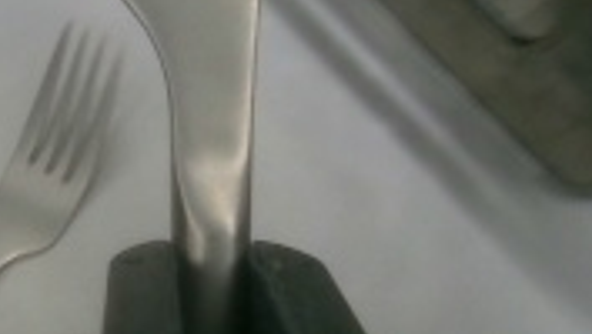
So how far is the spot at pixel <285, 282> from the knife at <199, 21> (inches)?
1.3in
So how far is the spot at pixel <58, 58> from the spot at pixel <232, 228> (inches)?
5.6in
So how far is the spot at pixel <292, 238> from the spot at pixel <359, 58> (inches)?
2.3in
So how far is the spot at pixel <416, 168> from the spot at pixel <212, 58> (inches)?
4.9in
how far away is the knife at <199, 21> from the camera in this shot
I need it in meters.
0.091m
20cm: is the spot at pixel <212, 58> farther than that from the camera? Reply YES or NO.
NO
